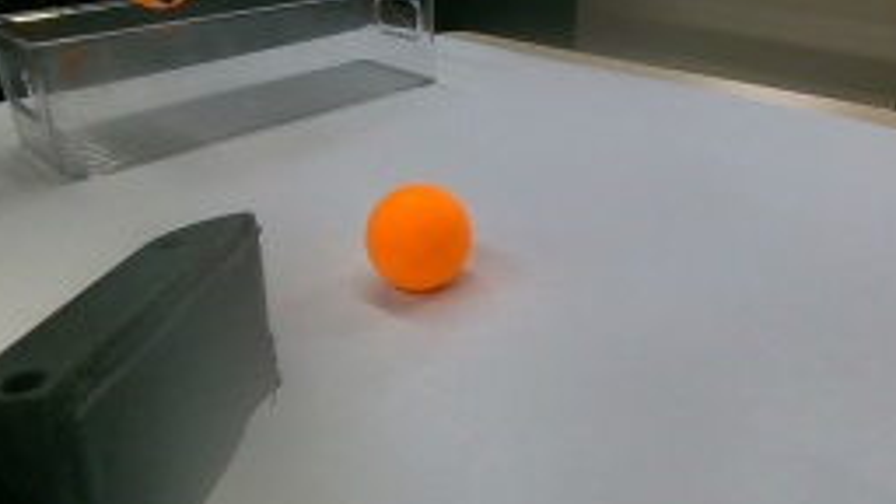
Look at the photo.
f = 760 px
If someone wrote a plus sign in front of their answer for the length of the box at [138, 82] minus the length of the orange ping-pong ball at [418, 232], did they err?

no

The box at [138, 82] is bigger than the orange ping-pong ball in real life: true or false?

true

